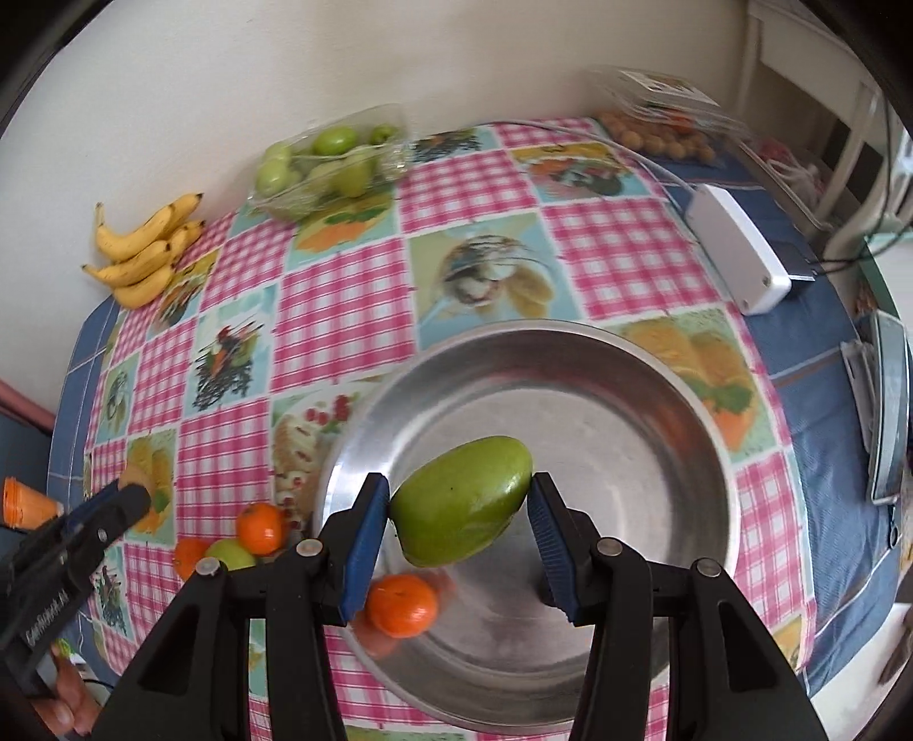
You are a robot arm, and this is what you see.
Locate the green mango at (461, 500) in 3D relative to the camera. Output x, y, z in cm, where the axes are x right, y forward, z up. (0.2, 10.9, -3.5)
